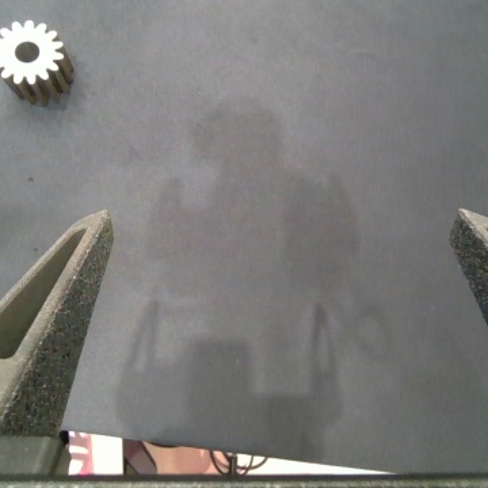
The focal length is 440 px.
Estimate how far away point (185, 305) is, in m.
0.267
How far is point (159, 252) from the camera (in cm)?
27.1
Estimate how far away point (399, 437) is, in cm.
26.6
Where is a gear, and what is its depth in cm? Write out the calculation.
Location: (33, 65)
Endpoints: (7, 82), (59, 41)
Size in pixels = sqrt((59 - 7)^2 + (82 - 41)^2) = 66 px
True size: about 4.0 cm
Depth = focal length * true size / size in pixels = 440 * 4.0 / 66 = 26.7 cm
